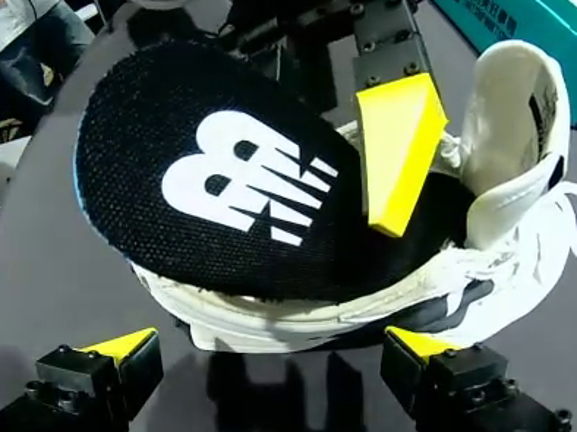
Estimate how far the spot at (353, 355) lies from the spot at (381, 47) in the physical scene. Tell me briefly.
About 0.170 m.
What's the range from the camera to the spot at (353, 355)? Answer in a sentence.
Its depth is about 0.180 m.
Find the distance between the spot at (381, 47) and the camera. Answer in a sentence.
I'd say 0.090 m.
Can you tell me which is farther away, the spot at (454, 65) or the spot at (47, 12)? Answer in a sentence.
The spot at (47, 12) is further away.
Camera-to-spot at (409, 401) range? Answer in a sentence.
Its depth is about 0.084 m.
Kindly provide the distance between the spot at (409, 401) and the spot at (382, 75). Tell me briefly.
~0.105 m
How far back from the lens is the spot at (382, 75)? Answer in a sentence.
The depth is 0.086 m.
